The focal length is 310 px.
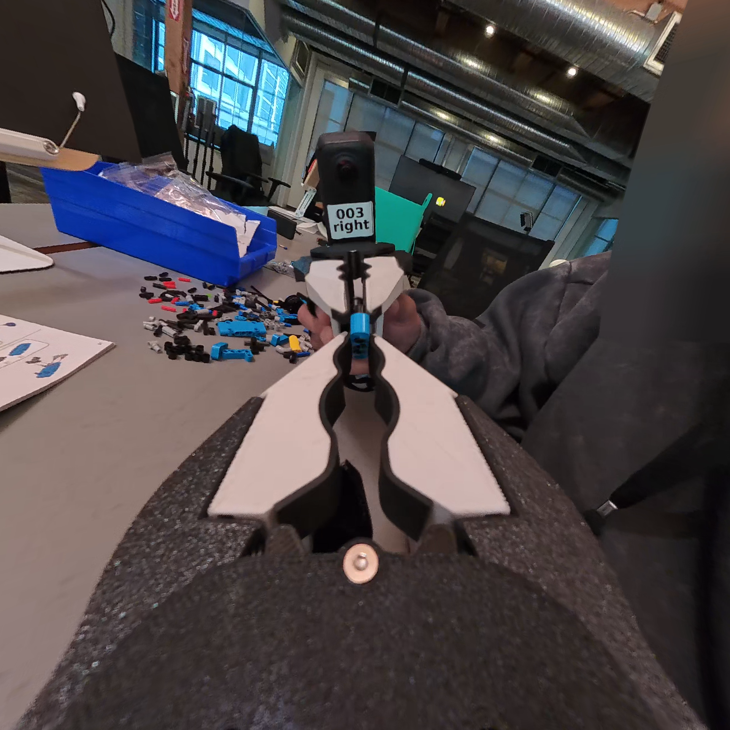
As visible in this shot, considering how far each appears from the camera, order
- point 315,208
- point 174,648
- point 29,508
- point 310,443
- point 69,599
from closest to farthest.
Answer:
1. point 174,648
2. point 310,443
3. point 69,599
4. point 29,508
5. point 315,208

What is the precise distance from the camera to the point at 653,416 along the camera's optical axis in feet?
0.825

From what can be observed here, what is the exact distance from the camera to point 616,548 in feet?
0.795

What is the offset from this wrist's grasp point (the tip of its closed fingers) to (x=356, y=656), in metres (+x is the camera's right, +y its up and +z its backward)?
(-0.001, -0.054, 0.111)

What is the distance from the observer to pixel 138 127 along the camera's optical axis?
1279 millimetres

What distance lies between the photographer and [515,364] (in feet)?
1.348

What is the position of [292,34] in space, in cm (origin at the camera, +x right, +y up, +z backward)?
(-116.7, 529.7, -490.7)

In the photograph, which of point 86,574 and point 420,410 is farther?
point 86,574

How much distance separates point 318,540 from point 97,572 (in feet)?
0.389

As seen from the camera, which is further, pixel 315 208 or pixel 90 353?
pixel 315 208

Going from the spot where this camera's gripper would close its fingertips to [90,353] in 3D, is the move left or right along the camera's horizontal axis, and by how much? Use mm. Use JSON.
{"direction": "left", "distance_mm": 249}

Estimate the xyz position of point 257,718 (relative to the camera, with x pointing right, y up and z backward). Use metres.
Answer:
(-0.013, -0.043, -0.037)

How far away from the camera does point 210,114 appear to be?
323.5 centimetres

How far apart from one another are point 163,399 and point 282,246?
76.8 centimetres

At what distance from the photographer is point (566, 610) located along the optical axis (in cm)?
4.9

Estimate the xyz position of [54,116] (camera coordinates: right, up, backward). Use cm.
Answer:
(-33.3, 26.6, -32.8)

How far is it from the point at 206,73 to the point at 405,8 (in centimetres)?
328.0

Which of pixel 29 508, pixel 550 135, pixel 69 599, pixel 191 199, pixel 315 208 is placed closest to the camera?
pixel 69 599

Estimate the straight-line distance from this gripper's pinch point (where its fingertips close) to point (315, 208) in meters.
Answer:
3.109

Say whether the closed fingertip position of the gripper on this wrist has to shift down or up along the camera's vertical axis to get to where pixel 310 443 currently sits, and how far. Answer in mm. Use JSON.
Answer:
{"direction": "down", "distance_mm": 35}

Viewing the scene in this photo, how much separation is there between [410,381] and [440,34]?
5751mm

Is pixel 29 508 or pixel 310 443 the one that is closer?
pixel 310 443

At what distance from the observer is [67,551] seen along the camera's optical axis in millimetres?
159

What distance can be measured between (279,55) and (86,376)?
6.634m

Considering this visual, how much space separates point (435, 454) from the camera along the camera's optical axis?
7.6 centimetres

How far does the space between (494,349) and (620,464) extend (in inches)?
7.90

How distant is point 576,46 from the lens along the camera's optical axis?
2623 mm
